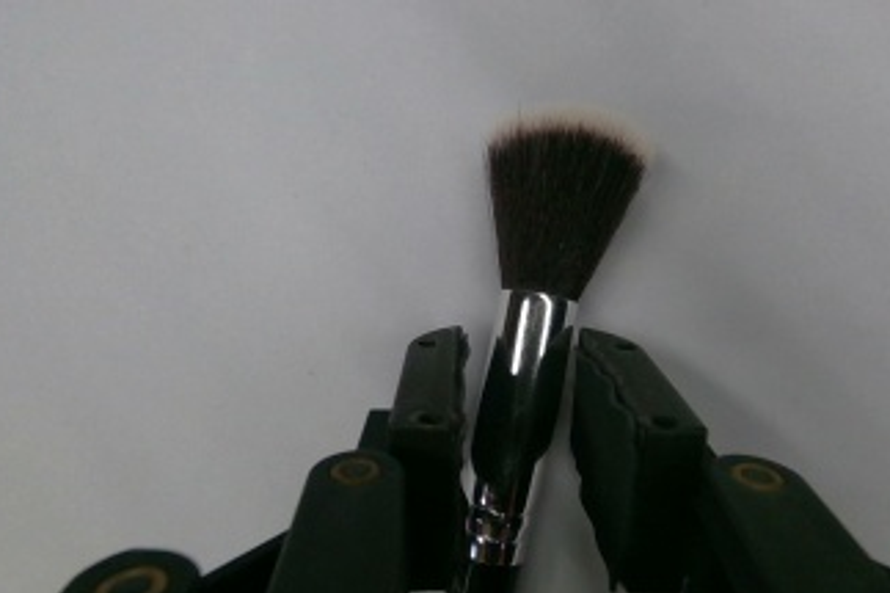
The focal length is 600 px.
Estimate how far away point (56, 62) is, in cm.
12.7
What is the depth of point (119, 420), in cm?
12.0
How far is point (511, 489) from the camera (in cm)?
8.5
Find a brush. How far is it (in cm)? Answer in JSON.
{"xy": [563, 158], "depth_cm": 8.1}
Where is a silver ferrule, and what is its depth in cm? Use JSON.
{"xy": [535, 324], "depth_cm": 8.5}
